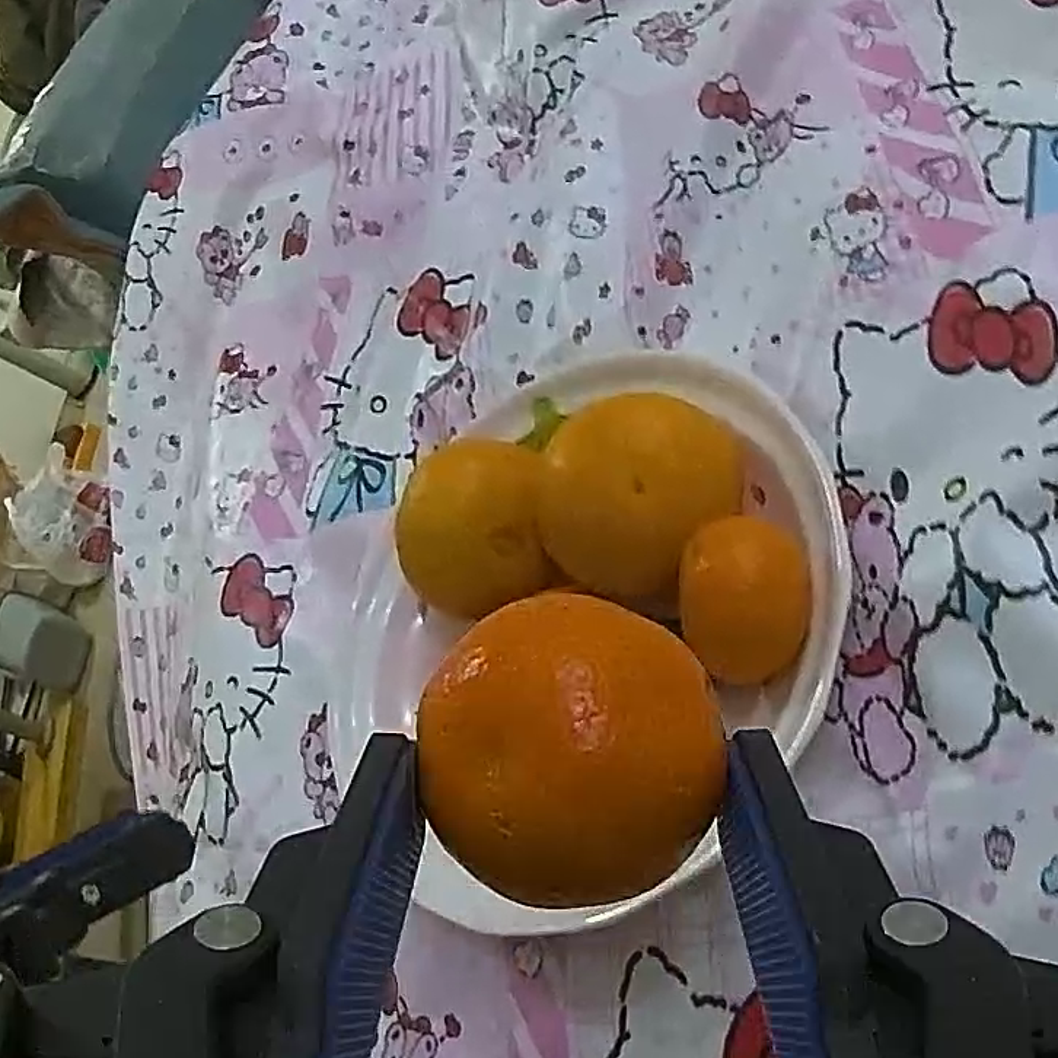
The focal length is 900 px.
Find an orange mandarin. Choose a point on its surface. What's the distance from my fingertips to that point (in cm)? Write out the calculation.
Where the fingertips would meet: pixel (578, 779), depth ≈ 12.9 cm
Orange mandarin: pixel (570, 745), depth ≈ 10.7 cm
Ahead = object depth - fingertip depth = 10.7 - 12.9 = -2.2 cm
Right of the fingertips ≈ -0.1 cm
Down from the fingertips ≈ -1.0 cm
Straight-line distance = √(ahead² + right² + down²) = √((-2.2)² + (-0.1)² + (-1.0)²) = 2.4 cm
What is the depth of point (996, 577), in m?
0.204
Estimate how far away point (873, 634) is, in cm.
23.2
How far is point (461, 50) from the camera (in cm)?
49.8
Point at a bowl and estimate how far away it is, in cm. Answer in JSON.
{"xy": [810, 493], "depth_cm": 24.9}
